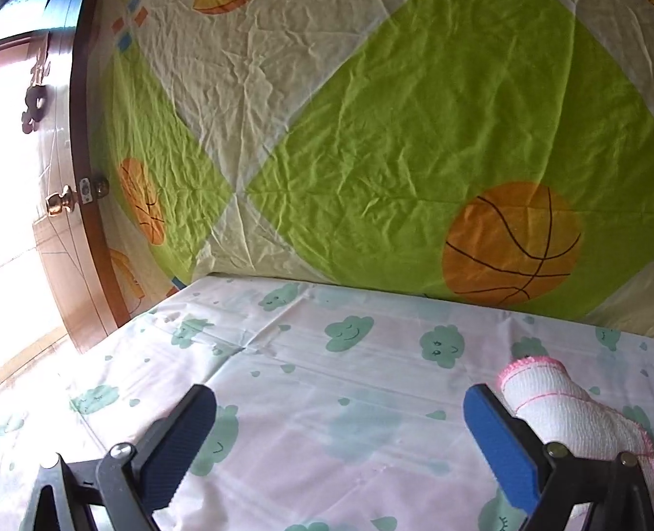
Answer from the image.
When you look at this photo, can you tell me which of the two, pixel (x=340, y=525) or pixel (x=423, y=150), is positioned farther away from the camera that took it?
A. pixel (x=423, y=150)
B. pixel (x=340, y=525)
A.
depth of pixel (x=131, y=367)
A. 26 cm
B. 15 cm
A.
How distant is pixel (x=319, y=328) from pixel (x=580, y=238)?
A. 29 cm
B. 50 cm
A.
